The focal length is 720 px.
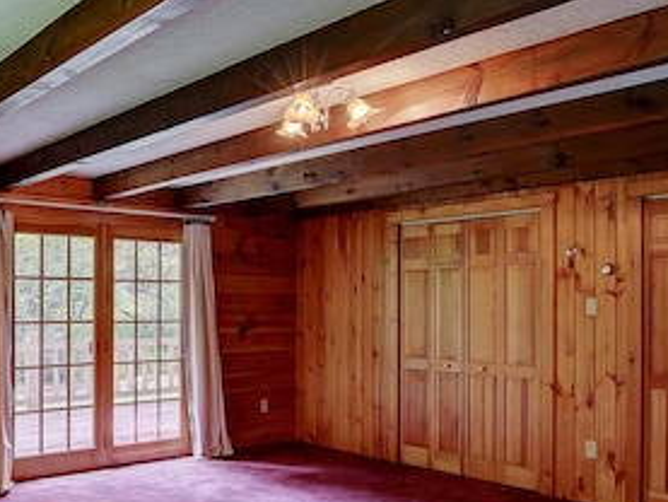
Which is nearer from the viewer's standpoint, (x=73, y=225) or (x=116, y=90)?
(x=116, y=90)

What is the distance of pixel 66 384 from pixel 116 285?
894 millimetres

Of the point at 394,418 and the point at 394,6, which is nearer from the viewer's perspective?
the point at 394,6

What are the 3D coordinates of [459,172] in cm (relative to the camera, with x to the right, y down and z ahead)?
(74, -48, 495)

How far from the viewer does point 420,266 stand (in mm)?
6139

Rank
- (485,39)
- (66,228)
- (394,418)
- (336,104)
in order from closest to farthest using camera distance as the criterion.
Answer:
(485,39)
(336,104)
(66,228)
(394,418)

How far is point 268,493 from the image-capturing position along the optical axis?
4952mm

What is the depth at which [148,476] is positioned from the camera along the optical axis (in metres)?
5.17

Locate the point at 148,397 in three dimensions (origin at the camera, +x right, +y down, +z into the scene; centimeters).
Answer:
(-154, 121, 572)

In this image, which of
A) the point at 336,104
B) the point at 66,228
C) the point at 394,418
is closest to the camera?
the point at 336,104

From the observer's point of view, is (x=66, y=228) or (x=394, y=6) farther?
(x=66, y=228)

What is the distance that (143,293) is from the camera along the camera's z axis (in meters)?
5.75

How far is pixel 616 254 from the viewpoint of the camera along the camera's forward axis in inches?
203

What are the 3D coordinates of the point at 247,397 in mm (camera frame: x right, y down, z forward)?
(-811, 1344, 6503)

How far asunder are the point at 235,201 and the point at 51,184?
1428mm

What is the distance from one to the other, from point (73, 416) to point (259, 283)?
86.0 inches

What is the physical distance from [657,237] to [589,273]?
0.43m

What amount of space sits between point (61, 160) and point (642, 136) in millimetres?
3266

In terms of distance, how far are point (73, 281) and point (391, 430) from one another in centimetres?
295

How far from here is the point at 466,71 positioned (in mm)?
3214

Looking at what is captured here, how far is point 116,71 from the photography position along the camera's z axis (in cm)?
295

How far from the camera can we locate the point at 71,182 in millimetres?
5241

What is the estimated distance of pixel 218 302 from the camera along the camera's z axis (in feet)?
20.6
